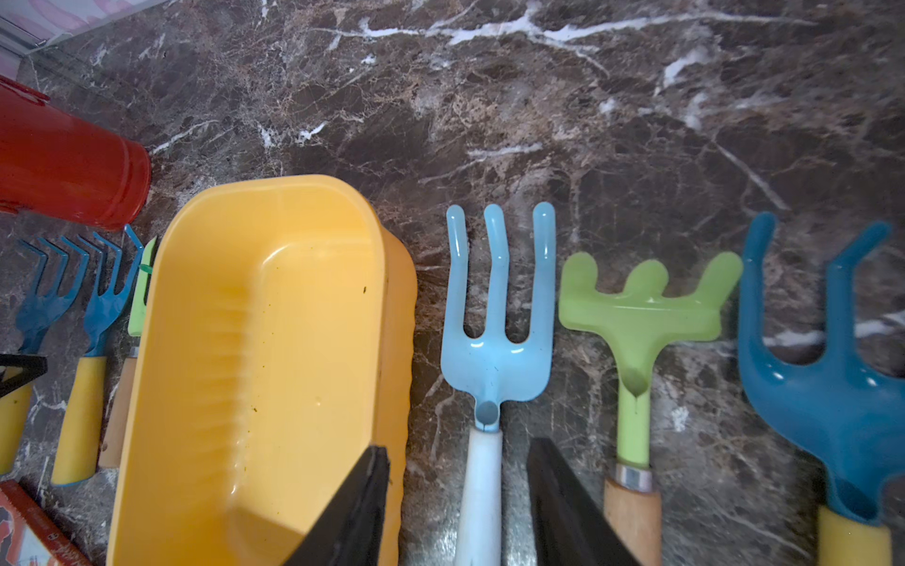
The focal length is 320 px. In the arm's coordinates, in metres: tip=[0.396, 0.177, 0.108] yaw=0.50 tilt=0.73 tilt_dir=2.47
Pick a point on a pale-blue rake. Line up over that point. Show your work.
Pale-blue rake: pixel (495, 353)
Spot straight below the gripper: (500, 415)
Gap right in the image ≈ -0.002 m
Gap up in the image ≈ 0.031 m
Image right, in the arm's axes = (cos(yaw), sin(yaw)) = (cos(0.50), sin(0.50)) = (0.878, 0.479)
Image up, in the arm's axes = (-sin(yaw), cos(yaw)) = (-0.479, 0.878)
Move = gap right * image right + gap up * image up = -0.002 * (0.878, 0.479) + 0.031 * (-0.479, 0.878) = (-0.017, 0.026) m
New position = tip + move = (0.396, 0.177) + (-0.017, 0.026) = (0.379, 0.203) m
Distance to move = sqrt((-0.017)^2 + 0.026^2) = 0.031 m
Lined up to begin with (within 0.02 m)? 0.031 >= 0.02, so no
